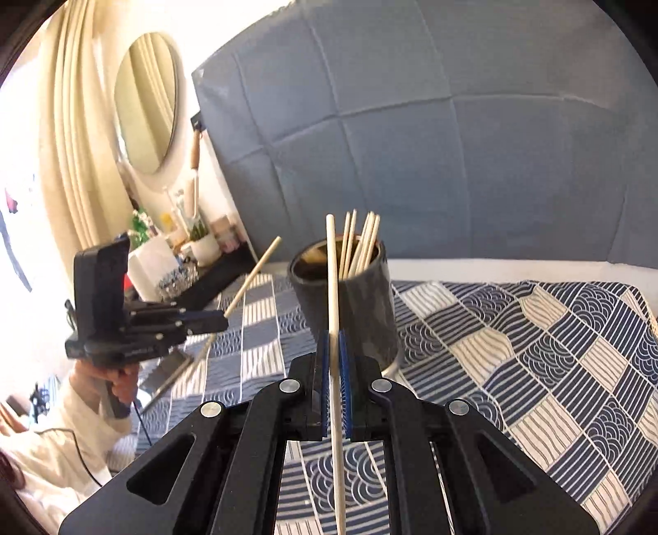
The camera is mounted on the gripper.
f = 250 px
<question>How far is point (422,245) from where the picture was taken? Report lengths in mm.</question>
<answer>It's 479 millimeters away.</answer>
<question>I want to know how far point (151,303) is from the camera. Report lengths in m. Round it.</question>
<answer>0.24 meters, roughly.</answer>
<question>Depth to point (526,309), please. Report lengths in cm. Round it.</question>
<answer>The camera is 30 centimeters from point (526,309).</answer>
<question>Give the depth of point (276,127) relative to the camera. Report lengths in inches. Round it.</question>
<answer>About 18 inches from the camera.</answer>
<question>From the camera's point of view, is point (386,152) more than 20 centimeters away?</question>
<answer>yes</answer>
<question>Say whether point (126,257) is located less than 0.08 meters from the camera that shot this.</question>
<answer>no</answer>
